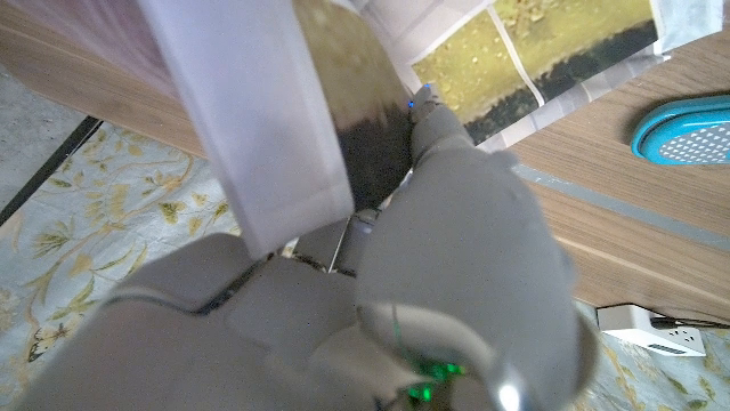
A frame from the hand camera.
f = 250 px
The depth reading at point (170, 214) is 0.518 m.
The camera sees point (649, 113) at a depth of 0.220 m.
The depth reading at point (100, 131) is 0.579 m.
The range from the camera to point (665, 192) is 0.286 m.
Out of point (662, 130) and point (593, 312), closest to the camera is point (662, 130).
